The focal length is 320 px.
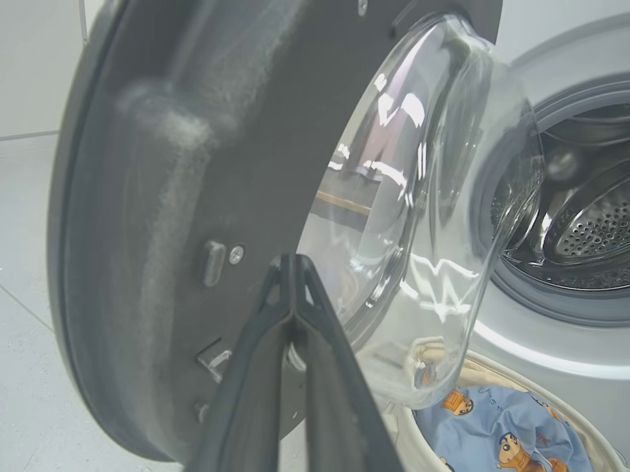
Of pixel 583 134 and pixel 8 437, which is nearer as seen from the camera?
pixel 8 437

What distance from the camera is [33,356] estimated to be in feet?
1.878

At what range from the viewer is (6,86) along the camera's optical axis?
3.744 ft

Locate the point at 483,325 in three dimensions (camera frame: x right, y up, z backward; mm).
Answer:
(278, -148, -550)

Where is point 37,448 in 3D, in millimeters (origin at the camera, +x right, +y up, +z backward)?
(-417, -321, -457)

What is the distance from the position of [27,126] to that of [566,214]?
1.890m

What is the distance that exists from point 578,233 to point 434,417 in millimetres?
573

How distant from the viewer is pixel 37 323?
632 millimetres

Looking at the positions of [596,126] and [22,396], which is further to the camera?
[596,126]

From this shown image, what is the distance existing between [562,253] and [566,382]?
37.8 cm

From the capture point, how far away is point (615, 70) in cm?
36.0

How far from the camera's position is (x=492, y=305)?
53.9cm

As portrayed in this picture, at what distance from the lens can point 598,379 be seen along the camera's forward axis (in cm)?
48.4

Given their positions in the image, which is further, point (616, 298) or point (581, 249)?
point (581, 249)

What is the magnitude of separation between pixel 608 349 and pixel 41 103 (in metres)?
1.896

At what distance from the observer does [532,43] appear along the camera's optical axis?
1.218ft

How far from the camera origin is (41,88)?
4.040 feet

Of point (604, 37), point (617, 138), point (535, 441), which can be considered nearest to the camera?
point (604, 37)

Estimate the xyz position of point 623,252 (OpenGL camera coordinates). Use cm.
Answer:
(66.9, -3.7, -71.1)

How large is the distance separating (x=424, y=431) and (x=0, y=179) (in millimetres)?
1461

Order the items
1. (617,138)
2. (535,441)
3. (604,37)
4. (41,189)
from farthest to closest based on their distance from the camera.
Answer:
(41,189)
(617,138)
(535,441)
(604,37)

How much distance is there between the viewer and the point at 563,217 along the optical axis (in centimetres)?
74.8

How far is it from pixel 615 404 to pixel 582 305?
0.526 ft
